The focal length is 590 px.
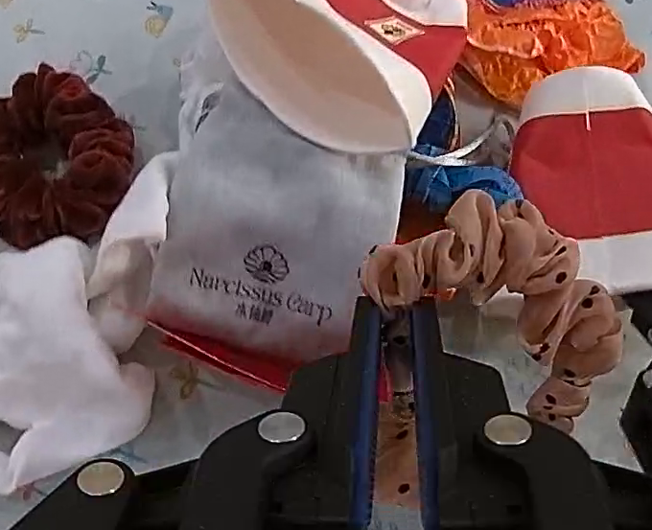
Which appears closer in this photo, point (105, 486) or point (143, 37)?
point (105, 486)

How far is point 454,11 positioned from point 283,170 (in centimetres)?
9.5

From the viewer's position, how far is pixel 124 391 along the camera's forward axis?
0.185 meters

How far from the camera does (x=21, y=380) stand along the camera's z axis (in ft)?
0.613

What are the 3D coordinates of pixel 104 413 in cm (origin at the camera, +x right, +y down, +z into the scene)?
(-7.7, 5.4, 19.2)

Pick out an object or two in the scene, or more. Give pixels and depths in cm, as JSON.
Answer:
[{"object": "crumpled white cloth", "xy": [29, 371], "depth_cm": 18.6}, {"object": "dark red scrunchie", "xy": [47, 150], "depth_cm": 22.3}, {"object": "silver pouch", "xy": [268, 246], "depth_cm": 18.7}, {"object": "tan polka-dot scrunchie", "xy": [527, 265], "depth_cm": 12.4}]

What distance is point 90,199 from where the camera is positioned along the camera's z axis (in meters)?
0.206

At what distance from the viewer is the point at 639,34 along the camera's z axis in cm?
25.2

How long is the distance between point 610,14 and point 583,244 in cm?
13.9

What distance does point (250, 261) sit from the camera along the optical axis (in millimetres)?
188

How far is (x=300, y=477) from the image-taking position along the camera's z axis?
0.078 m

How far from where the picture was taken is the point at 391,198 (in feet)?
0.606

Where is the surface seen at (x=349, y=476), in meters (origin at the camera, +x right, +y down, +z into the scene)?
(0.003, 0.029, 0.077)

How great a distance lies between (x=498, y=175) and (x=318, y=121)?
0.065 meters

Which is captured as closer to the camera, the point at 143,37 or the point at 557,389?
the point at 557,389

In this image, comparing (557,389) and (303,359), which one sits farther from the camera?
(303,359)

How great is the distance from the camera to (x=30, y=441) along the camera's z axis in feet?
0.629

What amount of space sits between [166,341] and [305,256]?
5.7 cm
